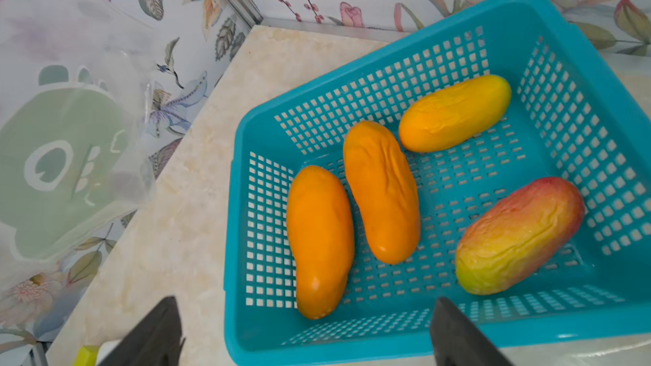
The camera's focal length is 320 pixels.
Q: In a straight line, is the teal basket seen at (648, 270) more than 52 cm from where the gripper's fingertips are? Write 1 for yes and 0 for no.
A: 0
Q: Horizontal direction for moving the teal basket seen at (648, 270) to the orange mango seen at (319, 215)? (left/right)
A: Left
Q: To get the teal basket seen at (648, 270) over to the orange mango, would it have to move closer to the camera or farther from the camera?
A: Farther
